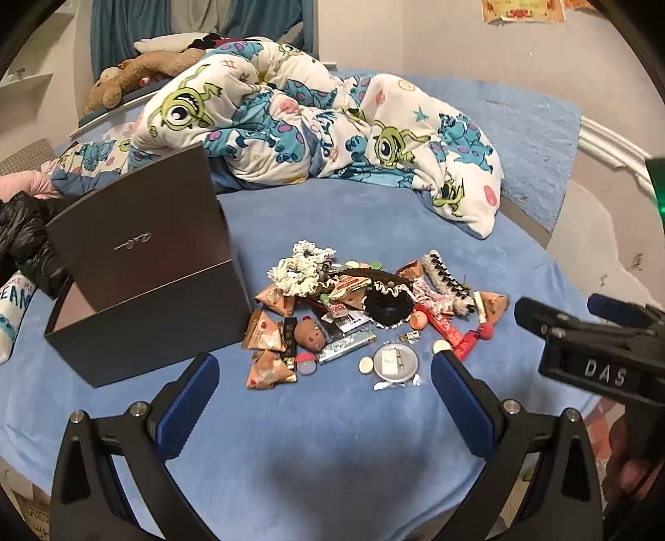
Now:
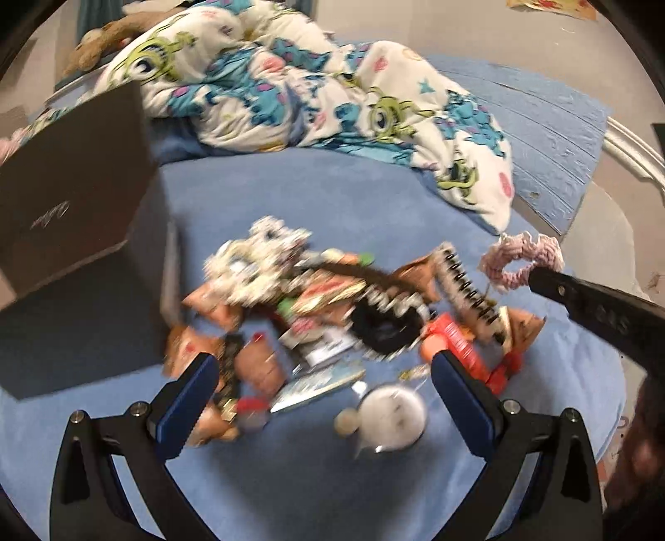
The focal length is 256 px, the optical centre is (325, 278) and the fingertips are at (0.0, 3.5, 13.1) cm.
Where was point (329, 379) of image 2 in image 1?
[353, 341]
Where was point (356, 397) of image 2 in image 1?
[371, 351]
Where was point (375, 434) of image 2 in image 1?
[384, 373]
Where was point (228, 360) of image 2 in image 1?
[288, 333]
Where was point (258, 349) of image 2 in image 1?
[307, 325]
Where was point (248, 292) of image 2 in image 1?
[300, 289]
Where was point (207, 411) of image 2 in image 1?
[278, 361]
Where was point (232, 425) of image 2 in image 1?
[294, 371]
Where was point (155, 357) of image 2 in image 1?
[236, 336]
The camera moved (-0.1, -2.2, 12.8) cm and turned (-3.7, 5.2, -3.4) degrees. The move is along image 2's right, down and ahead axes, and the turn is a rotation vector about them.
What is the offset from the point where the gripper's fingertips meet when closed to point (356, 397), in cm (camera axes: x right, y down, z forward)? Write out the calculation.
In image 1: (371, 351)
Lens distortion: too large to triangulate
Estimated depth ~ 18.8 cm
Right of the camera ~ 2.4 cm
Down from the camera ~ 9.5 cm
From the fingertips = (right, down, depth) - fingertips = (2.4, 9.5, 18.8) - (0.0, 3.5, 13.1) = (2.4, 6.0, 5.7) cm
Is that point where the fingertips would close? no
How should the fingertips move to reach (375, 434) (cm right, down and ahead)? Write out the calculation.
In image 1: (384, 373)
Lens distortion: too large to triangulate
Estimated depth ~ 16.1 cm
Right of the camera ~ 3.7 cm
Down from the camera ~ 11.5 cm
From the fingertips = (right, down, depth) - fingertips = (3.7, 11.5, 16.1) - (0.0, 3.5, 13.1) = (3.7, 8.0, 3.0) cm
Is that point where the fingertips would close? no
